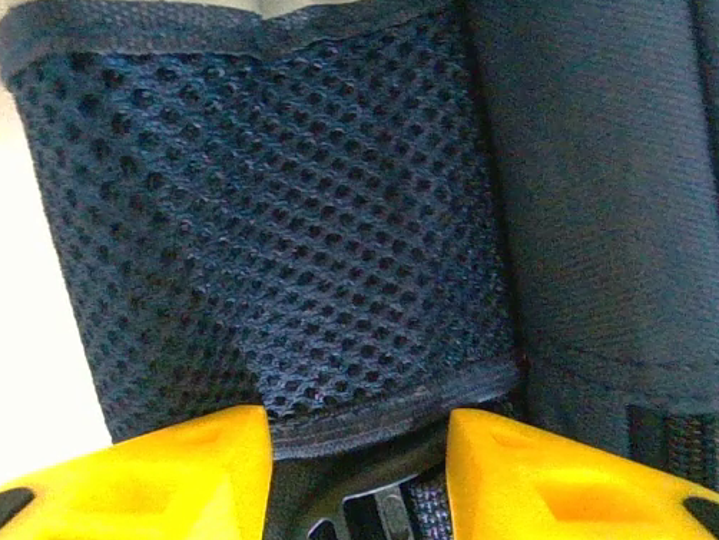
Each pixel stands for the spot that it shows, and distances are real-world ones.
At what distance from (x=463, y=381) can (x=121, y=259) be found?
5.8 cm

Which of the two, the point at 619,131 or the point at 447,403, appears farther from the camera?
the point at 447,403

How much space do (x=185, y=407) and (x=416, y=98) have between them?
5.9 cm

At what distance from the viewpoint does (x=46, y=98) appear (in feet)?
0.23

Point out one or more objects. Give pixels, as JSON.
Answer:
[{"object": "mesh pocket", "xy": [269, 208]}]

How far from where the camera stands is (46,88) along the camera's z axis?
0.07m

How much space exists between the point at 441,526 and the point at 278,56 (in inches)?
3.28

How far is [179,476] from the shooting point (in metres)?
0.07

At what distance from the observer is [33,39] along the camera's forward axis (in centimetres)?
6.8

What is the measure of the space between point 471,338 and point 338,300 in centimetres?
2.5

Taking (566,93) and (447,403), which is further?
(447,403)

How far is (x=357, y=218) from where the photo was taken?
0.277 ft

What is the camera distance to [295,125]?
3.21 inches

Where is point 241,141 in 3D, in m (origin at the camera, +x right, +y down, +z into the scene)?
(-0.017, -0.019, 0.080)

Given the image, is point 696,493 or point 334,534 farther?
point 334,534

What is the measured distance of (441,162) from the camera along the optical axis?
8.6 cm

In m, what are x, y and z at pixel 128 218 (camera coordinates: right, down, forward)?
(-0.032, -0.007, 0.077)

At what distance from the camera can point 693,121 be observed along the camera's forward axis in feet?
0.23
